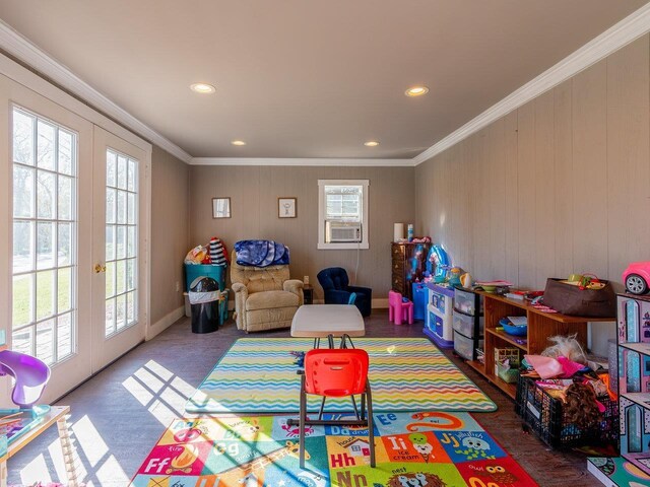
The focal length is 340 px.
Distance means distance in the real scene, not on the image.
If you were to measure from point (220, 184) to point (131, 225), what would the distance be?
1972mm

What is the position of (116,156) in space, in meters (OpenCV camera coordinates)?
(-2.14, -0.89, 3.44)

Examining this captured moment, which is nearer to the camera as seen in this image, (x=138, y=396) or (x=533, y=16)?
(x=533, y=16)

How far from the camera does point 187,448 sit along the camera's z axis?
1.95m

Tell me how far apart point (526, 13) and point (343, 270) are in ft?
12.8

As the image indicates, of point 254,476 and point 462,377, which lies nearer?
point 254,476

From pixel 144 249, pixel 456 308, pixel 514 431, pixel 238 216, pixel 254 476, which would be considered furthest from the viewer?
pixel 238 216

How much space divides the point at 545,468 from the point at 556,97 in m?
2.51

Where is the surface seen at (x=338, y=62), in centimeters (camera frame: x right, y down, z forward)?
(10, -130, 241)

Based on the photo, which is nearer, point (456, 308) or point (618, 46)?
point (618, 46)

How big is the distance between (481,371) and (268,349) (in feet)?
6.95

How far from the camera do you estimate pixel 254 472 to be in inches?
69.6

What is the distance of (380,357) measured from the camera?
3406 millimetres

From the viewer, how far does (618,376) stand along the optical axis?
1.75m

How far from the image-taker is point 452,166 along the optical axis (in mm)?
4309

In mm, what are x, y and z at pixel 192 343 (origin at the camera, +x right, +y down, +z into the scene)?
(-1535, 1159, 3885)

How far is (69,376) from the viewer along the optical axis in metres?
2.68

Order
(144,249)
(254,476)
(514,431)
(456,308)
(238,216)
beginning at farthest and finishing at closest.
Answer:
(238,216) → (144,249) → (456,308) → (514,431) → (254,476)

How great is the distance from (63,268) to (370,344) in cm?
297

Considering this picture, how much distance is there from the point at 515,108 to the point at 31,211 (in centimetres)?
395

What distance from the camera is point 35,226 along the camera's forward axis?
234 cm

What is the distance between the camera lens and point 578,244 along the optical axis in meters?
2.37

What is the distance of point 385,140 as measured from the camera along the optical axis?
4434mm
